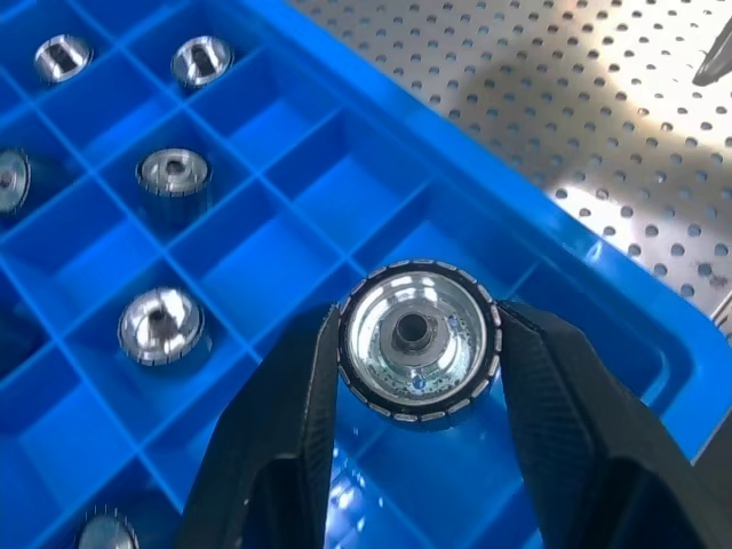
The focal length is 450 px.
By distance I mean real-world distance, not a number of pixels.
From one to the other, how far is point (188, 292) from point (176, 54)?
0.132 meters

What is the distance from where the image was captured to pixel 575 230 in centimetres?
15.8

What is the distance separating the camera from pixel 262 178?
0.198m

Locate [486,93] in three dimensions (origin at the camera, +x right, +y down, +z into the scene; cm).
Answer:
(6.8, -10.6, 25.5)

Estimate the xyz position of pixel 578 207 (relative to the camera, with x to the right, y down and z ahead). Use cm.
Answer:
(10.9, -3.6, 23.1)

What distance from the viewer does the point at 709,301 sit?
19.7cm

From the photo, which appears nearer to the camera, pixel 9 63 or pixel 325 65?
pixel 325 65

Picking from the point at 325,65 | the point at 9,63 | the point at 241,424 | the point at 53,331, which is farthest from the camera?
the point at 9,63

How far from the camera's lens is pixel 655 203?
22.1cm

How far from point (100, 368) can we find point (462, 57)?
24.9 centimetres

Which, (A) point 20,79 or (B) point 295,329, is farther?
(A) point 20,79

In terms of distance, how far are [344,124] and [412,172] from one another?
0.142 feet

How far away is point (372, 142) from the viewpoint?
20.7 cm

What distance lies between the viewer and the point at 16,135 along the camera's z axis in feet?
0.709

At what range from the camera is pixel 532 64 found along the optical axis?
262mm

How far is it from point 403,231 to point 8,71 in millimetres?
225

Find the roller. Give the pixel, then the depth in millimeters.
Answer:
[416,340], 104 millimeters

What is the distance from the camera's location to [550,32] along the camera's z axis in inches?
10.73
